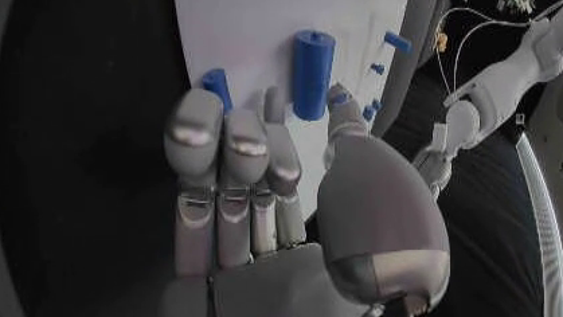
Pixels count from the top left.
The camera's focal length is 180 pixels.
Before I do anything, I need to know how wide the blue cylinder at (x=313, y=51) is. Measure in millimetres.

Approximately 29 millimetres.

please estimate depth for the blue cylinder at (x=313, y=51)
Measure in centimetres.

It's roughly 12.7 centimetres from the lens.

